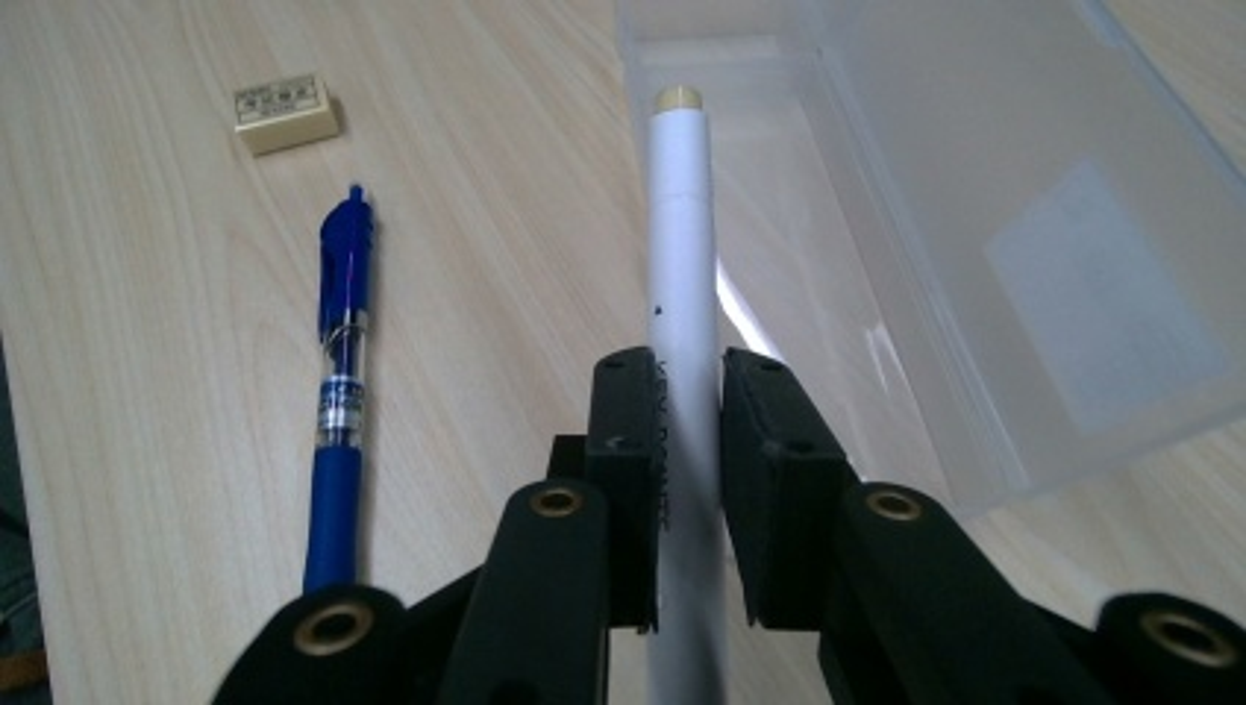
If the gripper always grabs whichever remaining object is closest to the camera, would it grab the white pen located at (683,277) earlier than the eraser?
yes

Would a block dropped immediately to the image-left of the white pen located at (683,277) crowd the space between the white pen located at (683,277) and the eraser?
yes

To avoid crossing, the arm entering from the image's right edge should take which object, the white pen located at (683,277) or the blue pen located at (342,398)?
the white pen

Does the blue pen located at (342,398) fail to be nearer the camera than the white pen located at (683,277)?
yes

Panning which way, left or right, would be a mistake if you want the eraser centred in the shot?
right

